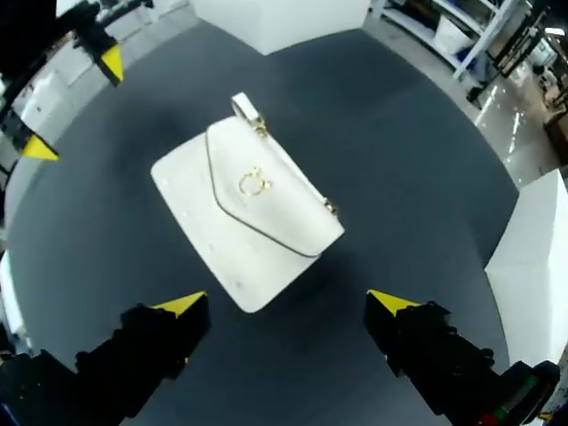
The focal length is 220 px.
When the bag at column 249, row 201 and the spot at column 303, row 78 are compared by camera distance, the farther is the spot at column 303, row 78.
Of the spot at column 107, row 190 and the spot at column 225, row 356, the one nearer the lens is the spot at column 225, row 356.
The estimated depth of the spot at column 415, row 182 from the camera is 11.3 inches.
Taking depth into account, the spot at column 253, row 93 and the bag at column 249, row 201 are 8.6 inches apart.
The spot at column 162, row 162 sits 9.0 inches from the camera.
